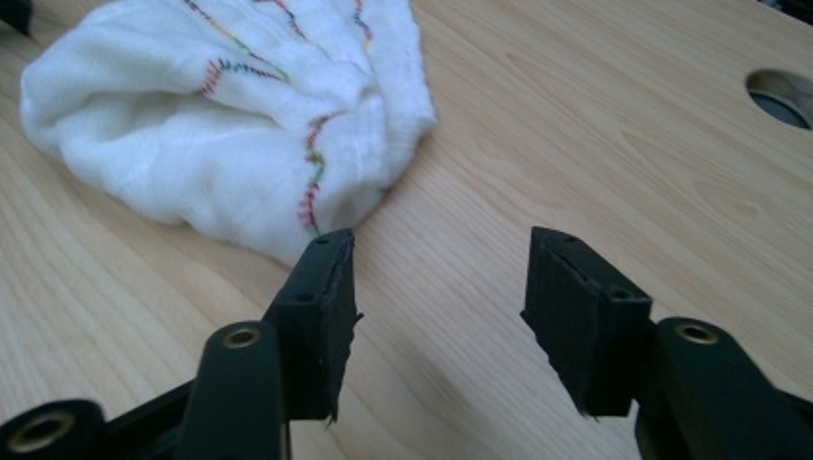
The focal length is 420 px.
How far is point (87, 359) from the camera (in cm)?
13.3
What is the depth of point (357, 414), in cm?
13.0
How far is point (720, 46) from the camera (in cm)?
24.9
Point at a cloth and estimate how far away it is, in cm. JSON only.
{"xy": [192, 144], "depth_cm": 15.1}
